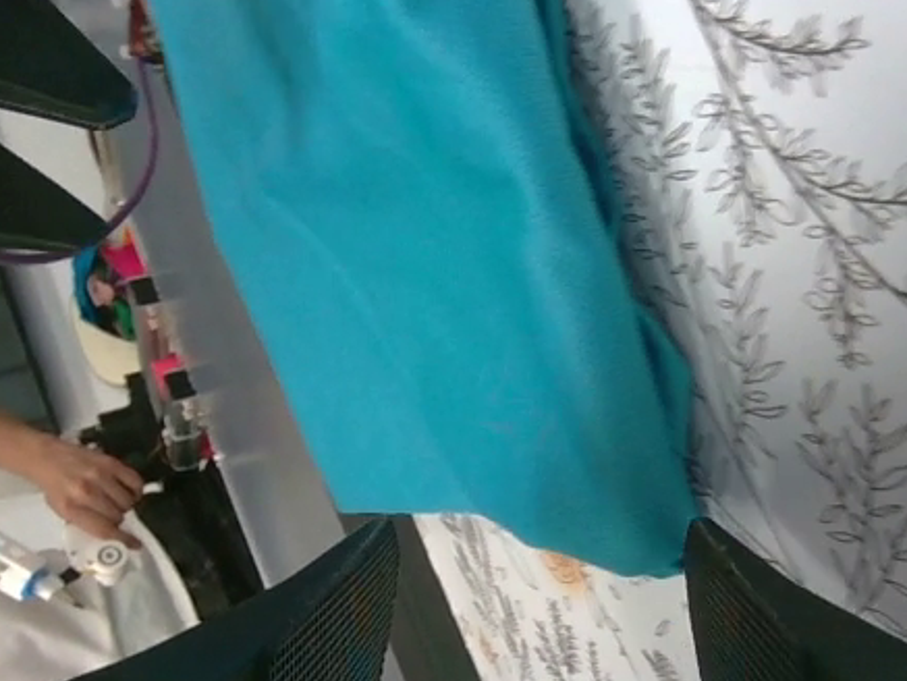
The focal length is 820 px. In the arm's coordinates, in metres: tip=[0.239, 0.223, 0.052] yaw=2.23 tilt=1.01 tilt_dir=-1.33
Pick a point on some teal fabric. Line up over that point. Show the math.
Teal fabric: at (414, 208)
Going straight down, the gripper lands at: (631, 497)
Gap right in the picture ≈ -0.074 m
Gap up in the picture ≈ 0.041 m
Picture right, in the arm's axes = (cos(yaw), sin(yaw)) = (cos(2.23), sin(2.23)) = (-0.612, 0.790)
Picture up, in the arm's axes = (-sin(yaw), cos(yaw)) = (-0.790, -0.612)
Move = gap right * picture right + gap up * picture up = -0.074 * (-0.612, 0.790) + 0.041 * (-0.790, -0.612) = (0.013, -0.084) m
New position = tip + move = (0.239, 0.223) + (0.013, -0.084) = (0.252, 0.139) m
Length of the move = sqrt(0.013^2 + (-0.084)^2) = 0.085 m
Lined up before moving (within 0.02 m)? 0.085 >= 0.02, so no
